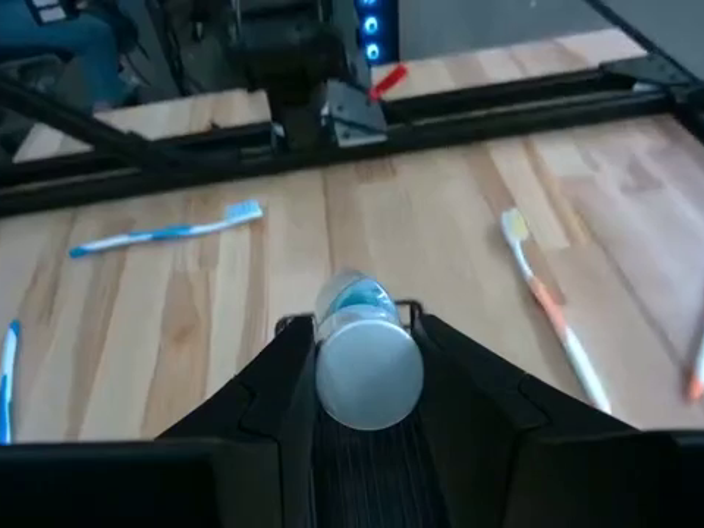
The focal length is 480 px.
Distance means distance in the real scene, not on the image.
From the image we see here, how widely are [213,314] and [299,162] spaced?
18.3cm

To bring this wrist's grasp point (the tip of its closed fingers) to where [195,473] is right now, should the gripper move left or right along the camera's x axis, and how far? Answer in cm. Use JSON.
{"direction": "left", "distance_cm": 1.6}

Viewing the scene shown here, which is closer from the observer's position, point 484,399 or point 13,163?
point 484,399

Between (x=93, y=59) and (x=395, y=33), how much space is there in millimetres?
1192

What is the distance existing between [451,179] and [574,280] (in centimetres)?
14.6

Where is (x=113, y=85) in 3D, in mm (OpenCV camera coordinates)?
(-892, -666, 1720)

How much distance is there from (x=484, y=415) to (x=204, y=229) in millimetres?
398

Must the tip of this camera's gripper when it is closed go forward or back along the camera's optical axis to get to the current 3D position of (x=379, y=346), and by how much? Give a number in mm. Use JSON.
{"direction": "back", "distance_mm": 18}

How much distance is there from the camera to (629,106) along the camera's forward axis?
47.3 cm

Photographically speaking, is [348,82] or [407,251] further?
[348,82]

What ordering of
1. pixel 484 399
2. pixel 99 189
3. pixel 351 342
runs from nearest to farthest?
pixel 484 399
pixel 351 342
pixel 99 189

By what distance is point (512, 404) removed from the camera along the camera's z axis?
6.6 centimetres

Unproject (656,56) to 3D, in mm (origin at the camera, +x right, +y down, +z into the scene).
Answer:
(317, -216, 507)

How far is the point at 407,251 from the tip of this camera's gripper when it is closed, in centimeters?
29.1

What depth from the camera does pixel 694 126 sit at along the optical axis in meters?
0.454

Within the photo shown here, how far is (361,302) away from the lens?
0.359 ft

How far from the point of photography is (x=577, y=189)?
1.389 feet

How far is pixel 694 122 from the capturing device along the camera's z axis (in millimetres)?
454

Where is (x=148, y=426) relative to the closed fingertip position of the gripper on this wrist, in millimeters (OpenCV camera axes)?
(-142, 92, 206)

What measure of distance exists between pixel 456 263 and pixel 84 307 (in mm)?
311

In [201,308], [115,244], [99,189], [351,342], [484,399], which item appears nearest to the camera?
[484,399]

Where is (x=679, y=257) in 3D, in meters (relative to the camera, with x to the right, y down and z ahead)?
(0.244, -0.005, 0.366)

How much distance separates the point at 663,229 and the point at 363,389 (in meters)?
0.385

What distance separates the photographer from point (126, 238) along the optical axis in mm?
429

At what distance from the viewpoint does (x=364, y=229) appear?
16.45 inches

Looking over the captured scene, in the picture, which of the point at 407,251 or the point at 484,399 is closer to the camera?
the point at 484,399

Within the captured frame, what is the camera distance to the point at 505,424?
62 mm
